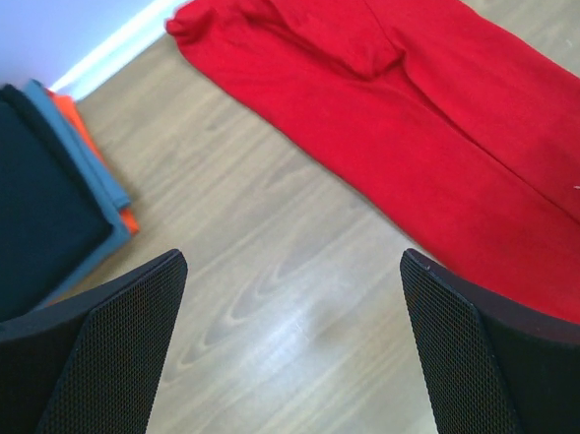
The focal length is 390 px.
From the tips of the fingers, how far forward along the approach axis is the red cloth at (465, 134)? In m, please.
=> 0.209
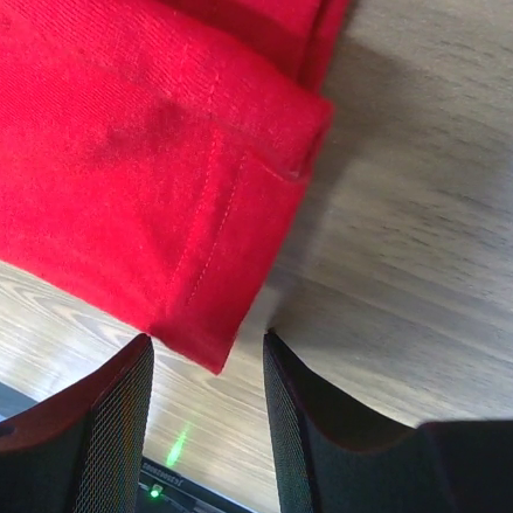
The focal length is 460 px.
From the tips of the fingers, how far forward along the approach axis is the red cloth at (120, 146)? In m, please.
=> 0.013
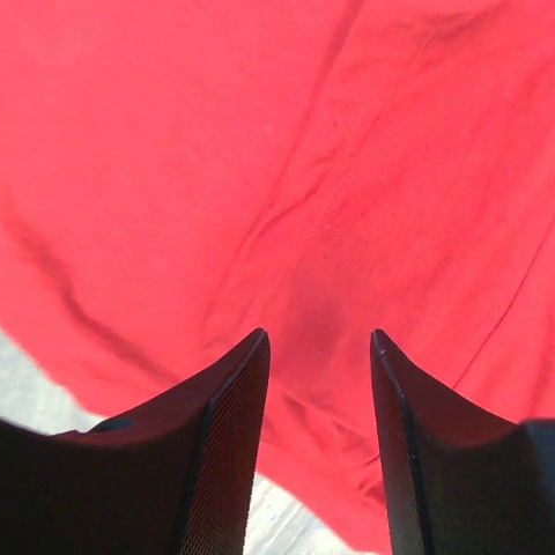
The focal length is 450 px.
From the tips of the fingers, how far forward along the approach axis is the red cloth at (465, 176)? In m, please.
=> 0.055
